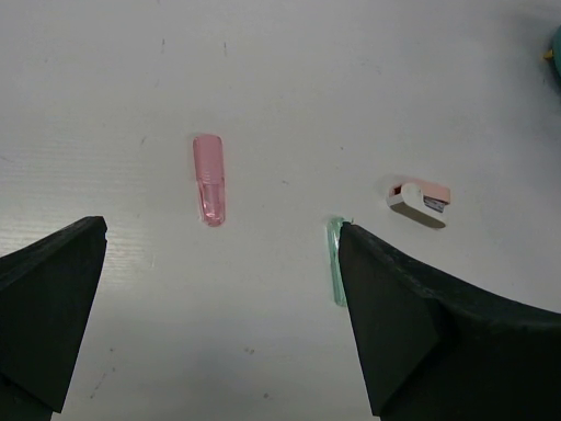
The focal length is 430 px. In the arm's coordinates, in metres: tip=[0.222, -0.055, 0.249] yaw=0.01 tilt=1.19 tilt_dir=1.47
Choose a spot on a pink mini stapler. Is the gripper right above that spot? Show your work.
Pink mini stapler: pixel (420, 200)
Spot straight below the gripper: (152, 276)
Gap right in the image: about 0.259 m
Gap up in the image: about 0.081 m
Image right, in the arm's axes = (cos(yaw), sin(yaw)) = (cos(0.01), sin(0.01)) = (1.000, 0.010)
Image up, in the arm's axes = (-sin(yaw), cos(yaw)) = (-0.010, 1.000)
Move = gap right * image right + gap up * image up = 0.259 * (1.000, 0.010) + 0.081 * (-0.010, 1.000) = (0.258, 0.084) m
Goal = tip + move = (0.222, -0.055) + (0.258, 0.084) = (0.480, 0.029) m
Distance to move = sqrt(0.258^2 + 0.084^2) = 0.271 m
Lined up (within 0.02 m)? 0.271 >= 0.02, so no
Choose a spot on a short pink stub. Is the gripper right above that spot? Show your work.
Short pink stub: pixel (208, 156)
Spot straight below the gripper: (152, 276)
Gap right in the image: about 0.043 m
Gap up in the image: about 0.111 m
Image right, in the arm's axes = (cos(yaw), sin(yaw)) = (cos(0.01), sin(0.01)) = (1.000, 0.010)
Image up, in the arm's axes = (-sin(yaw), cos(yaw)) = (-0.010, 1.000)
Move = gap right * image right + gap up * image up = 0.043 * (1.000, 0.010) + 0.111 * (-0.010, 1.000) = (0.042, 0.111) m
Goal = tip + move = (0.222, -0.055) + (0.042, 0.111) = (0.264, 0.056) m
Distance to move = sqrt(0.042^2 + 0.111^2) = 0.119 m
Lined up (within 0.02 m)? 0.119 >= 0.02, so no
